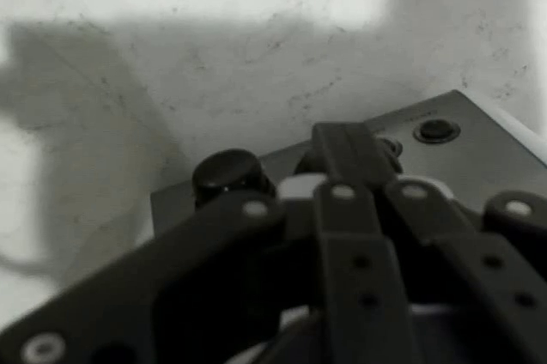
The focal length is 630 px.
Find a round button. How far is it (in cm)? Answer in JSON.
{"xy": [436, 130], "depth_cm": 22.8}
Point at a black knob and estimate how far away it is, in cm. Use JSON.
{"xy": [228, 174], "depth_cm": 21.3}
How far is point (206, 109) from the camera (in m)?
0.263
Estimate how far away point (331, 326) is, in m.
0.082
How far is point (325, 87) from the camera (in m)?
0.269
